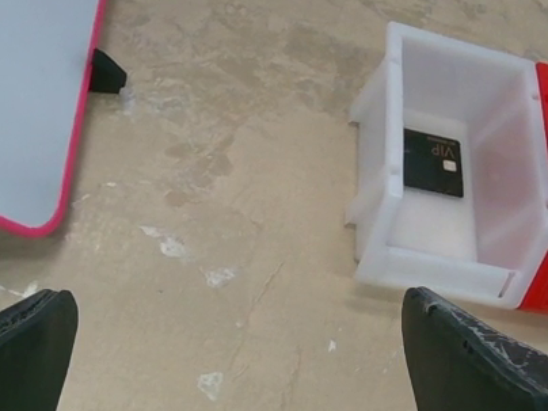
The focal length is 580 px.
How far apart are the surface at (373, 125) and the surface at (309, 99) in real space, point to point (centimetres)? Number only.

6.9

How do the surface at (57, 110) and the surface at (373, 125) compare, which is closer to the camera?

surface at (57, 110)

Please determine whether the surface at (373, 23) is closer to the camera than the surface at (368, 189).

no

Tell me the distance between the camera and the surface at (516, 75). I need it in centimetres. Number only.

43.7

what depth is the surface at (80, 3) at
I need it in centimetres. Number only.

39.9

